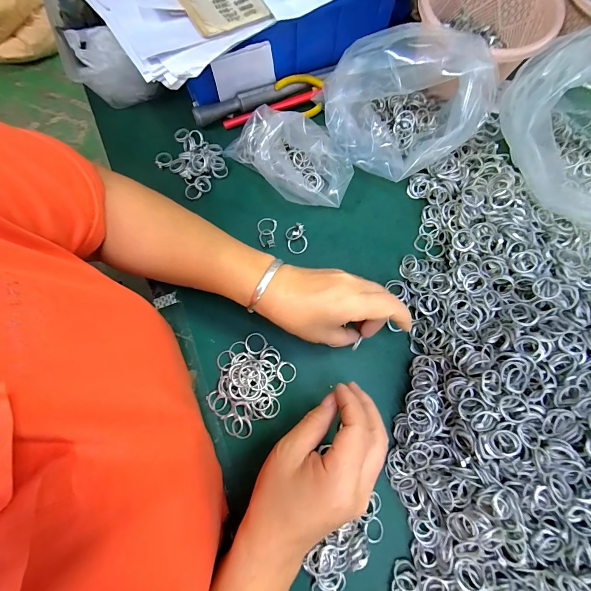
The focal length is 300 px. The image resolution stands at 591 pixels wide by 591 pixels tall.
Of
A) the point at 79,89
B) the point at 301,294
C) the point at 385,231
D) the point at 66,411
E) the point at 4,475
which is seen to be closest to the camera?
the point at 4,475

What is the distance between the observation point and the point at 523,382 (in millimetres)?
266

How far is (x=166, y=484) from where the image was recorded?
0.647ft

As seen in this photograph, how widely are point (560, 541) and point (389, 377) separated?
0.18 metres

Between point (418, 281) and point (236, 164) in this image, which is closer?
point (418, 281)

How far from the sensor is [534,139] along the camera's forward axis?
0.910 ft

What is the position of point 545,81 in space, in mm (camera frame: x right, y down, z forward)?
(213, -182, 259)

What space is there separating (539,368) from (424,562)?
0.644 ft

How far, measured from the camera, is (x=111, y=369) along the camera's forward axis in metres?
0.19

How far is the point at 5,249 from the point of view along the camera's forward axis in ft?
0.53

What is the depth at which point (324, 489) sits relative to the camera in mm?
188

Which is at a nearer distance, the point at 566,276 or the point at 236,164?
the point at 566,276

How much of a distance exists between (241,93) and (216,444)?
1.340 ft

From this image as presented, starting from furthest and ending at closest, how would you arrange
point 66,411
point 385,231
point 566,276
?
point 385,231
point 566,276
point 66,411

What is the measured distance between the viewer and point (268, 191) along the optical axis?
37.2 cm

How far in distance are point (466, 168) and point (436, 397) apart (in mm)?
260

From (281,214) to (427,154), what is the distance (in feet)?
0.57

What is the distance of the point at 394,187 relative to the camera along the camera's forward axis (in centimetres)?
37.5

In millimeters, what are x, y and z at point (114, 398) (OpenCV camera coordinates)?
(-113, 64, 190)

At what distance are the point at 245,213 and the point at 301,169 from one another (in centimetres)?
8.5

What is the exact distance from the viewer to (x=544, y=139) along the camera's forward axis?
0.28m

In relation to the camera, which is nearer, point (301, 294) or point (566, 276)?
point (301, 294)

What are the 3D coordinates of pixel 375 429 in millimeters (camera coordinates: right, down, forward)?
(58, 97, 221)
